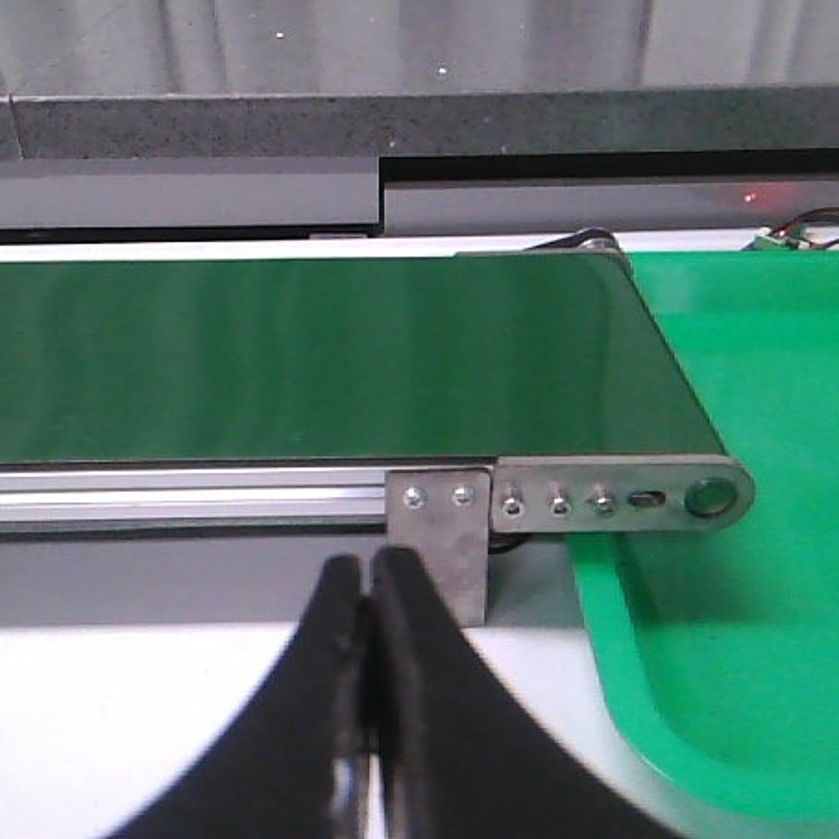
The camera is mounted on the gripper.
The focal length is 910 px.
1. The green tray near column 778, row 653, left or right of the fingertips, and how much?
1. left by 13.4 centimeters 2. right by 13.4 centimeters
2. right by 13.4 centimeters
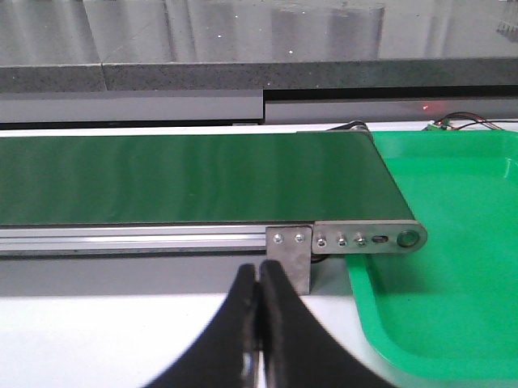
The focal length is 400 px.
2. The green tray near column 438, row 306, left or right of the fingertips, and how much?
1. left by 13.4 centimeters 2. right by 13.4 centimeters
2. right by 13.4 centimeters
